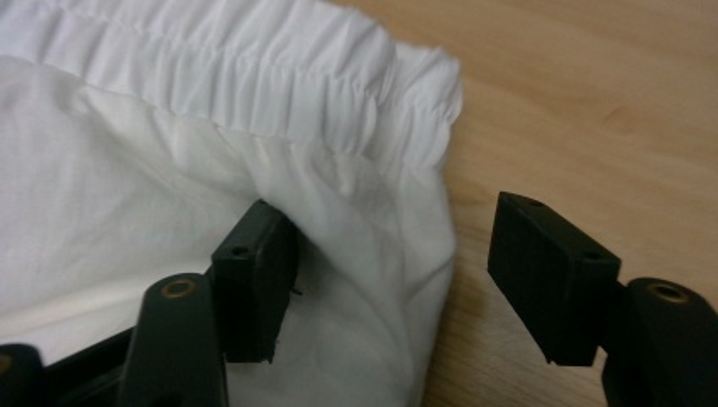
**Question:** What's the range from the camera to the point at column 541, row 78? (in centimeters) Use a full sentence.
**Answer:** Relative to the camera, the point at column 541, row 78 sits at a depth of 15.2 cm.

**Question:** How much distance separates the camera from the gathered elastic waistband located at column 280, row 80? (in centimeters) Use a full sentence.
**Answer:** From the lens, the gathered elastic waistband located at column 280, row 80 is about 12.5 cm away.

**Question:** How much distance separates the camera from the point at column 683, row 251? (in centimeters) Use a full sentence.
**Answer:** The point at column 683, row 251 sits 12.0 cm from the camera.

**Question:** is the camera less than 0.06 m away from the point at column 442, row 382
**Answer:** nope

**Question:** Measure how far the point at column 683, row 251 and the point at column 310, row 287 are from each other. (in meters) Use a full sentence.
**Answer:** Going straight from the point at column 683, row 251 to the point at column 310, row 287 covers 0.122 m.

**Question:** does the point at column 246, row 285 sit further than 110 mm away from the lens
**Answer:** nope

